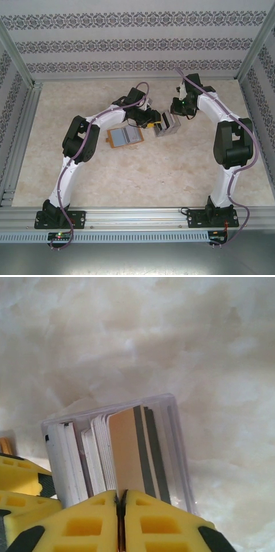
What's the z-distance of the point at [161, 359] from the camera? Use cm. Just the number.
17.4

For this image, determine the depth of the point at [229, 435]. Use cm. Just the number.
16.5

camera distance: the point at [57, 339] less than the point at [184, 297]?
No

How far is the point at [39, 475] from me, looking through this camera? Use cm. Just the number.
16.4

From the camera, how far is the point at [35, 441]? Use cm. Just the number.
21.7

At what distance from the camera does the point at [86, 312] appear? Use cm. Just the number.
18.9

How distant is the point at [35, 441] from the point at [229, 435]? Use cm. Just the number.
17.6

